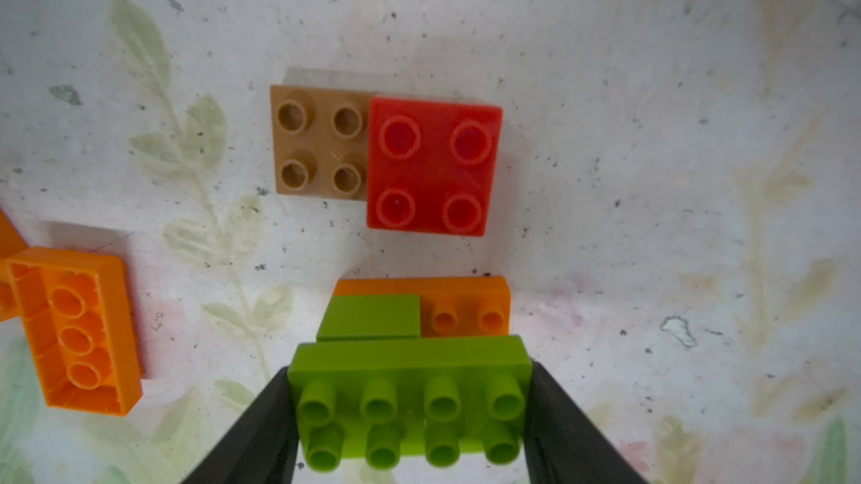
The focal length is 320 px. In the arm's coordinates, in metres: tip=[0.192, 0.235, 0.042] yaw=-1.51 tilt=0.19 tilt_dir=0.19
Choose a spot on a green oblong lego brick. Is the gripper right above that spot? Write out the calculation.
Green oblong lego brick: pixel (412, 409)
Going straight down, the gripper lands at: (408, 382)
Offset right in the picture ≈ 0.001 m
Offset up in the picture ≈ 0.002 m
Picture right, in the arm's axes = (cos(yaw), sin(yaw)) = (cos(-1.51), sin(-1.51)) = (0.061, -0.998)
Picture up, in the arm's axes = (-sin(yaw), cos(yaw)) = (0.998, 0.061)
Move = offset right * picture right + offset up * picture up = 0.001 * (0.061, -0.998) + 0.002 * (0.998, 0.061) = (0.002, -0.001) m
New position = tip + move = (0.192, 0.235) + (0.002, -0.001) = (0.194, 0.234) m
Length of the move = sqrt(0.002^2 + (-0.001)^2) = 0.002 m
Lined up (within 0.02 m)? 0.002 < 0.02, so yes
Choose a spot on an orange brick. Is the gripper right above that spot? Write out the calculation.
Orange brick: pixel (468, 303)
Going straight down, the gripper lands at: (408, 382)
Offset right in the picture ≈ 0.020 m
Offset up in the picture ≈ 0.012 m
Picture right, in the arm's axes = (cos(yaw), sin(yaw)) = (cos(-1.51), sin(-1.51)) = (0.061, -0.998)
Picture up, in the arm's axes = (-sin(yaw), cos(yaw)) = (0.998, 0.061)
Move = offset right * picture right + offset up * picture up = 0.020 * (0.061, -0.998) + 0.012 * (0.998, 0.061) = (0.013, -0.019) m
New position = tip + move = (0.192, 0.235) + (0.013, -0.019) = (0.205, 0.216) m
Length of the move = sqrt(0.013^2 + (-0.019)^2) = 0.023 m
Lined up (within 0.02 m)? 0.023 >= 0.02, so no
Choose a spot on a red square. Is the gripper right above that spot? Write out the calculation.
Red square: pixel (433, 167)
Going straight down, the gripper lands at: (408, 382)
Offset right in the picture ≈ 0.006 m
Offset up in the picture ≈ 0.061 m
Picture right, in the arm's axes = (cos(yaw), sin(yaw)) = (cos(-1.51), sin(-1.51)) = (0.061, -0.998)
Picture up, in the arm's axes = (-sin(yaw), cos(yaw)) = (0.998, 0.061)
Move = offset right * picture right + offset up * picture up = 0.006 * (0.061, -0.998) + 0.061 * (0.998, 0.061) = (0.061, -0.002) m
New position = tip + move = (0.192, 0.235) + (0.061, -0.002) = (0.253, 0.233) m
Length of the move = sqrt(0.061^2 + (-0.002)^2) = 0.061 m
Lined up (within 0.02 m)? 0.061 >= 0.02, so no
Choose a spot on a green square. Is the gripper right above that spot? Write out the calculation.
Green square: pixel (369, 317)
Going straight down, the gripper lands at: (408, 382)
Offset right in the picture ≈ -0.012 m
Offset up in the picture ≈ 0.014 m
Picture right, in the arm's axes = (cos(yaw), sin(yaw)) = (cos(-1.51), sin(-1.51)) = (0.061, -0.998)
Picture up, in the arm's axes = (-sin(yaw), cos(yaw)) = (0.998, 0.061)
Move = offset right * picture right + offset up * picture up = -0.012 * (0.061, -0.998) + 0.014 * (0.998, 0.061) = (0.013, 0.013) m
New position = tip + move = (0.192, 0.235) + (0.013, 0.013) = (0.205, 0.248) m
Length of the move = sqrt(0.013^2 + 0.013^2) = 0.018 m
Lined up (within 0.02 m)? 0.018 < 0.02, so yes
